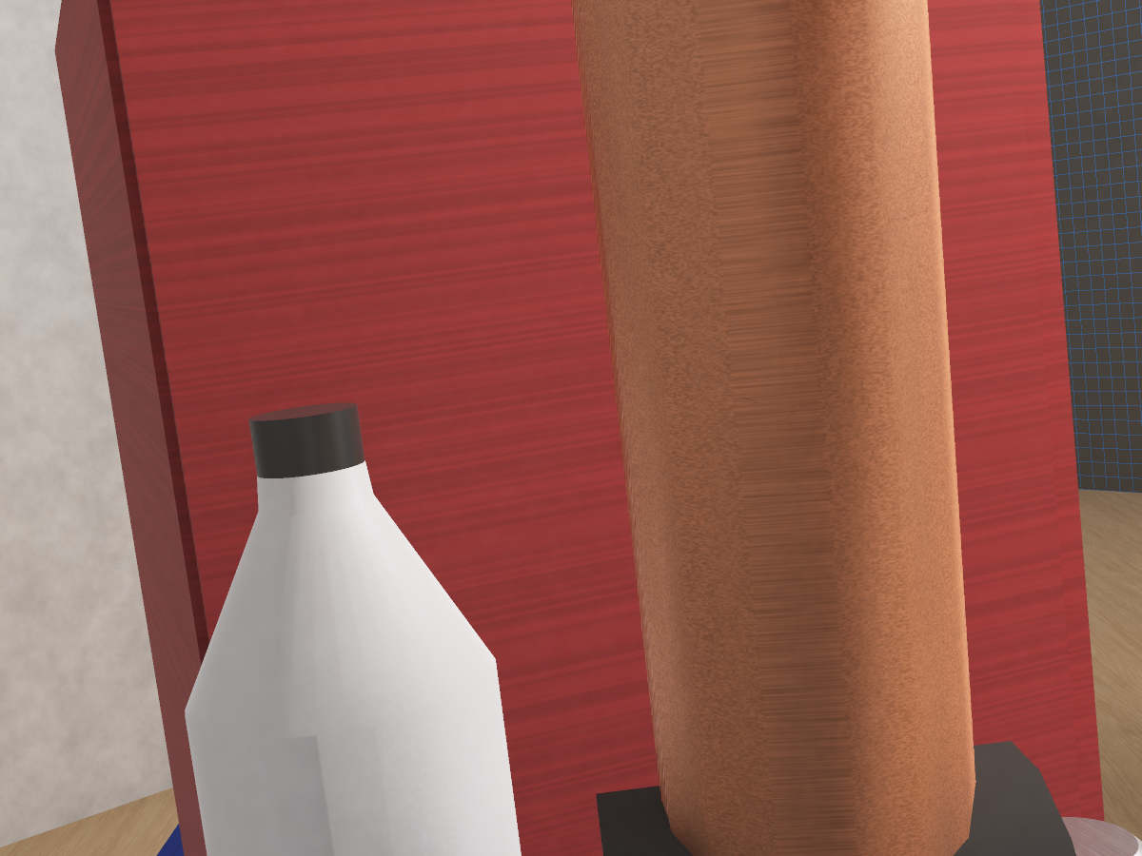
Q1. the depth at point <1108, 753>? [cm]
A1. 252.3 centimeters

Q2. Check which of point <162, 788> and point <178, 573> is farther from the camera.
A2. point <162, 788>

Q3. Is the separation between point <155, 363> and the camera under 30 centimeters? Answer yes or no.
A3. no

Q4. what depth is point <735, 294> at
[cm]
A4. 30.3 centimeters

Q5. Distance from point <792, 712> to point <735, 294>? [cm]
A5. 8.9 centimeters

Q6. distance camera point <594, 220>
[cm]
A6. 51.1 centimeters

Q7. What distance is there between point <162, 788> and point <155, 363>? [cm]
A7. 261.0 centimeters

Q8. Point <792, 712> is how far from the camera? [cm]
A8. 32.2 centimeters

